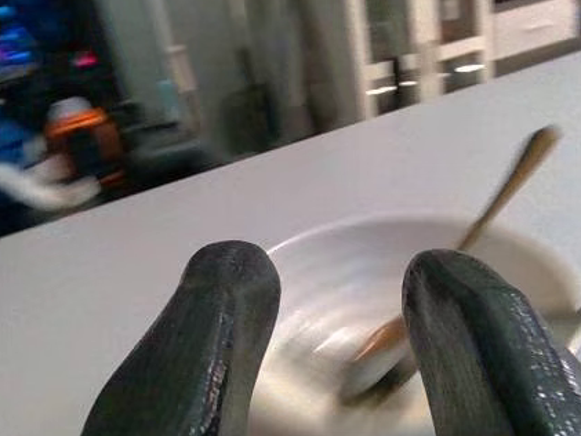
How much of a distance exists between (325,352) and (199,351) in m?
0.231

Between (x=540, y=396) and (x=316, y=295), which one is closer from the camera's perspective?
(x=540, y=396)

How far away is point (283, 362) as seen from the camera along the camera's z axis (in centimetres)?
27.3

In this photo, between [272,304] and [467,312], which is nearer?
[467,312]

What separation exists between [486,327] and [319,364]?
21.9cm

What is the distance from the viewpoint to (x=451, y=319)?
0.265 ft

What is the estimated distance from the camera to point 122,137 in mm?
765

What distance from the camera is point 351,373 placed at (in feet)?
0.874

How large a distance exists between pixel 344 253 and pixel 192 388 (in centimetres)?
25.1

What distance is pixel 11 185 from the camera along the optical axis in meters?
0.637

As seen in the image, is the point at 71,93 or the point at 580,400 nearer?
the point at 580,400

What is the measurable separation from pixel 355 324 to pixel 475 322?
235mm

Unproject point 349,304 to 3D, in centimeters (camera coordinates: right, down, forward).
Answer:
(3.2, 4.7, 30.4)

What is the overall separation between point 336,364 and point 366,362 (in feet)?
0.059

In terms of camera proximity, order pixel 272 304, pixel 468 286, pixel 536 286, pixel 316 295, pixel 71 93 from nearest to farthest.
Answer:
pixel 468 286 < pixel 272 304 < pixel 536 286 < pixel 316 295 < pixel 71 93

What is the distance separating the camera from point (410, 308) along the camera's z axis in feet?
0.356

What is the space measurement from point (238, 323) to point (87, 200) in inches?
24.77

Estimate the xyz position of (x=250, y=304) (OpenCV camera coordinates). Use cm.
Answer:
(-0.6, 1.3, 8.7)

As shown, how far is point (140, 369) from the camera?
0.214ft

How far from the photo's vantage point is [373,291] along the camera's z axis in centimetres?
30.6

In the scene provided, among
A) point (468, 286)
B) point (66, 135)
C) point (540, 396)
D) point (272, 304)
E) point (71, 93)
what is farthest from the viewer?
point (71, 93)

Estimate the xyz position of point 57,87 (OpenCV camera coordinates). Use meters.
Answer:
(-0.367, -0.205, 0.879)

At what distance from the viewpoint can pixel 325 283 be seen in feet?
0.995
